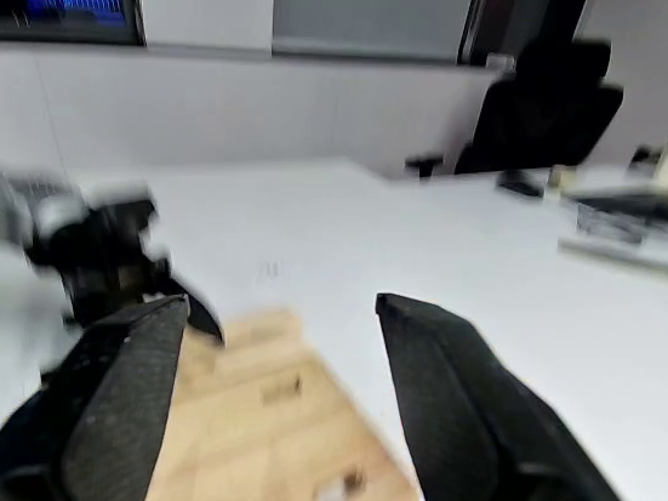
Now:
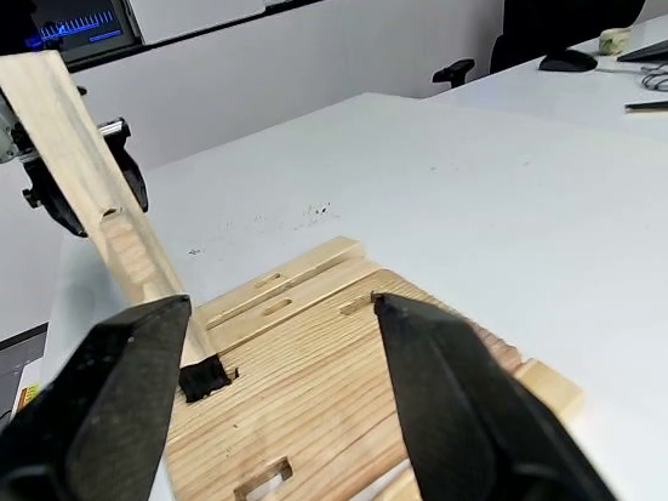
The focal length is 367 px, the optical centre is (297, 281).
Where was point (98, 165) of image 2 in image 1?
moved
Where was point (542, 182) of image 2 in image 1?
[477, 298]
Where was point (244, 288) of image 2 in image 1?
hidden
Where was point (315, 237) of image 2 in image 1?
[260, 296]
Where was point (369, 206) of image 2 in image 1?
[319, 278]
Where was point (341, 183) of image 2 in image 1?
[299, 245]
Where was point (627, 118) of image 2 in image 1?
[559, 255]
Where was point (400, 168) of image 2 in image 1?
[357, 245]
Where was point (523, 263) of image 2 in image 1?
hidden
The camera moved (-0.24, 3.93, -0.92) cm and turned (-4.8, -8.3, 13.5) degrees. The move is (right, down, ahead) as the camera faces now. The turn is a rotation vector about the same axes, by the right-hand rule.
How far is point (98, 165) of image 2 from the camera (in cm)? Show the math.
Same point in image 1: it moved, so can't triangulate
Depth ≈ 22.9 cm
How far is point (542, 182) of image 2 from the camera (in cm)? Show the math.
Same point in image 1: (477, 298)
Lens distortion: small
With the camera's turn undone = (477, 298) rotated by (4.8, 8.3, -13.5) degrees = (544, 214)
Disparity in y = 214 − 182 = 32 px
Pixels from centre = 214 − 281 = -67 px
Depth = (focal length × move down − pixels from centre × move ahead) ÷ disparity = (367 × 3.93 − (-67) × (-0.92)) ÷ 32 = (1442.31 − 61.64) ÷ 32 = 1380.67 ÷ 32 = 43.1 cm
